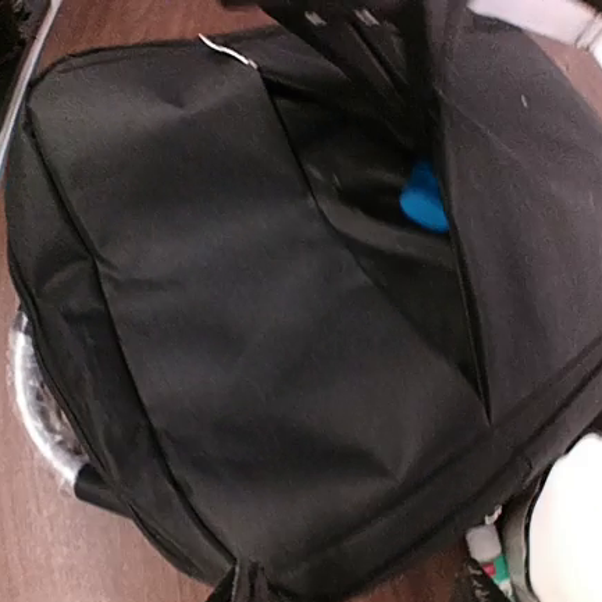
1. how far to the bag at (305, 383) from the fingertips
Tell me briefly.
Distance from the fingertips to the bag at (305, 383): 0.091 metres.
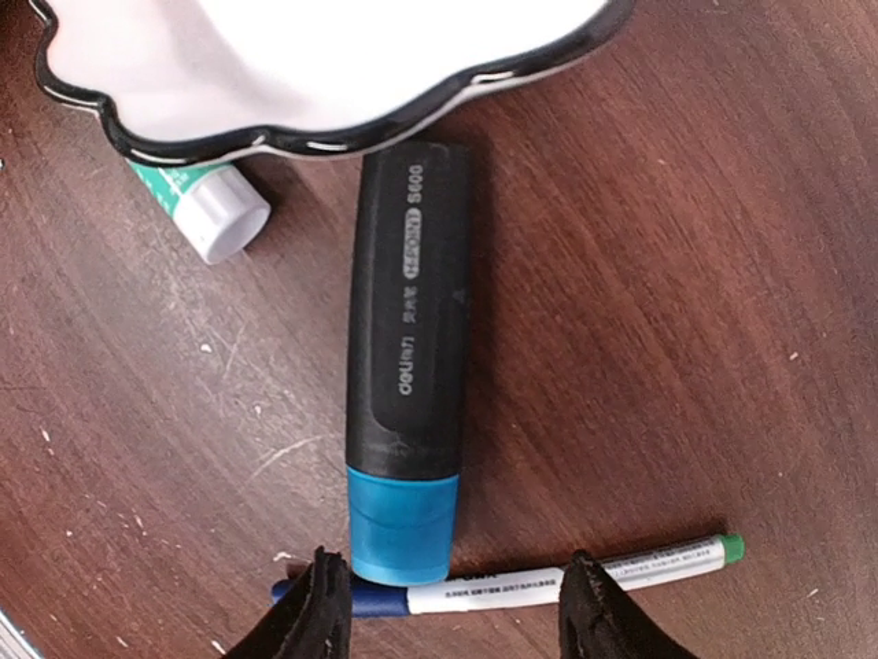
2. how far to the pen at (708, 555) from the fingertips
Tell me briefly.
Distance from the fingertips to the pen at (708, 555): 0.079 metres.
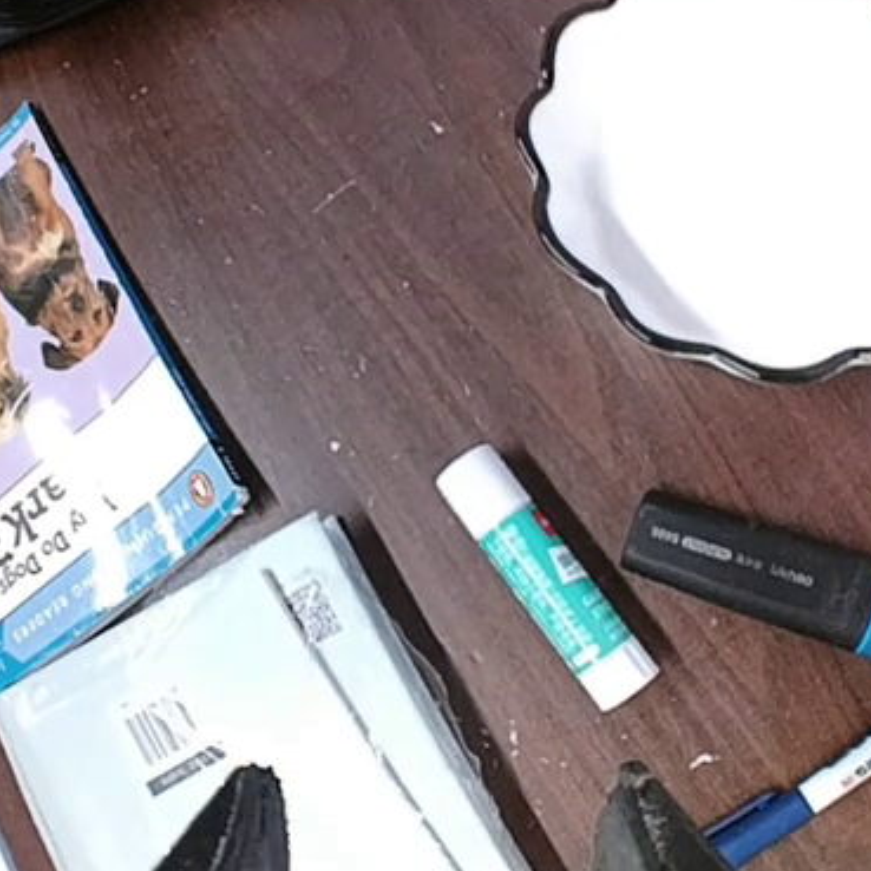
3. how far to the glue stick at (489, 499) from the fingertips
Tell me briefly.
Distance from the fingertips to the glue stick: 0.129 metres.
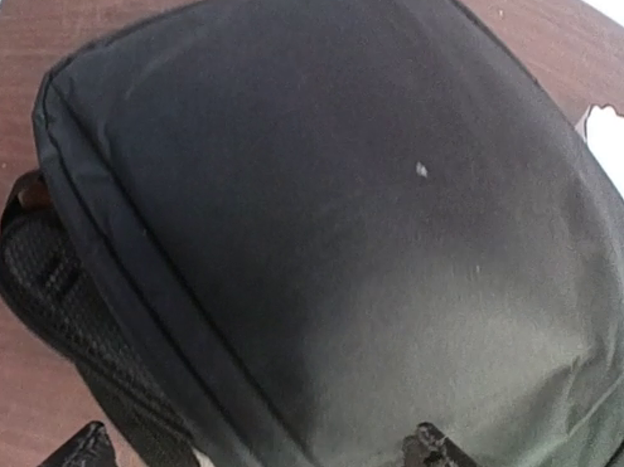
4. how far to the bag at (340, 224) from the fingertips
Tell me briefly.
Distance from the fingertips to the bag at (340, 224): 0.090 metres.
